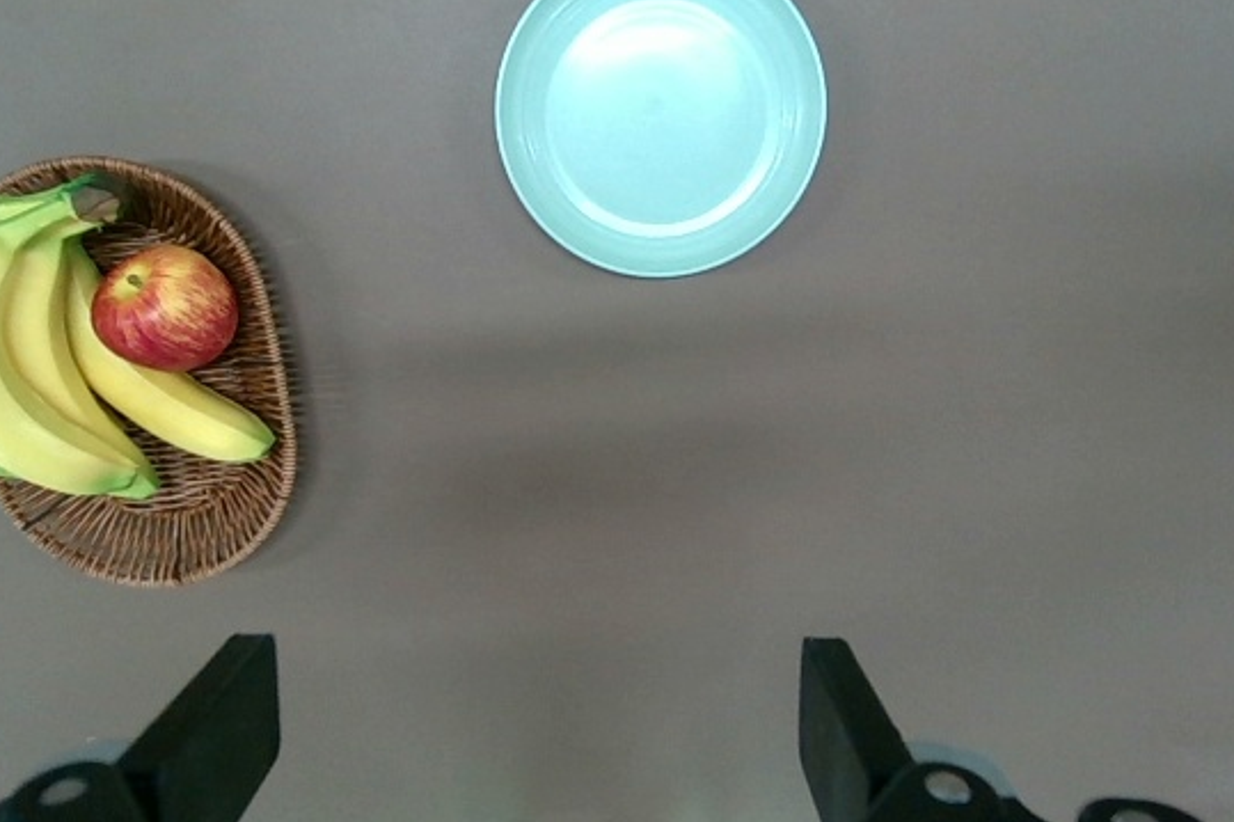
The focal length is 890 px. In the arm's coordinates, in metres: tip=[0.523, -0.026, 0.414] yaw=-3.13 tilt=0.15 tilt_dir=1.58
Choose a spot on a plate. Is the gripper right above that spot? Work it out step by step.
Plate: pixel (660, 99)
Spot straight below the gripper: (581, 265)
Gap right in the image: about 0.051 m
Gap up in the image: about 0.102 m
Image right, in the arm's axes = (cos(yaw), sin(yaw)) = (cos(-3.13), sin(-3.13)) = (-1.000, -0.012)
Image up, in the arm's axes = (-sin(yaw), cos(yaw)) = (0.012, -1.000)
Move = gap right * image right + gap up * image up = 0.051 * (-1.000, -0.012) + 0.102 * (0.012, -1.000) = (-0.050, -0.103) m
Target = tip + move = (0.523, -0.026) + (-0.050, -0.103) = (0.473, -0.129) m
Length of the move = sqrt((-0.050)^2 + (-0.103)^2) = 0.114 m
Lined up (within 0.02 m)? 0.114 >= 0.02, so no
